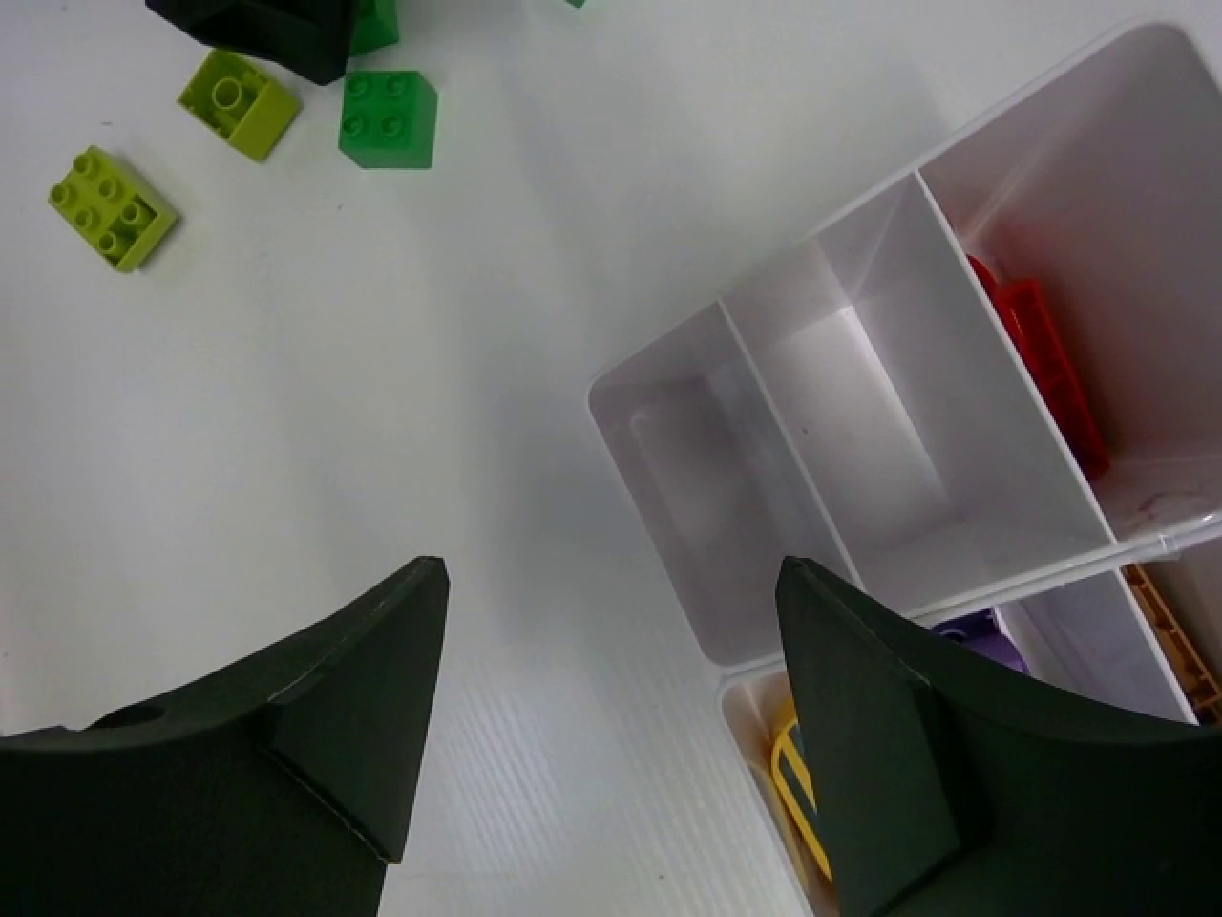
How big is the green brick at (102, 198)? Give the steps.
Real size ≈ 4.4 cm
Opposite edges: (73, 169), (152, 247)
Apparent size = sqrt((152 - 73)^2 + (247 - 169)^2) = 111 px
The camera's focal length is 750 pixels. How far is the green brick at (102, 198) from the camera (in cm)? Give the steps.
Distance from the camera = focal length * real size / apparent size = 750 * 4.4 / 111 = 29.7 cm
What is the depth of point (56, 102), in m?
0.339
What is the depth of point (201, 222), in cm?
32.4
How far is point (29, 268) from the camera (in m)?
0.338
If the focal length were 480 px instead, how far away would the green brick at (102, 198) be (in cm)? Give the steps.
Distance from the camera = focal length * real size / apparent size = 480 * 4.4 / 111 = 19.0 cm
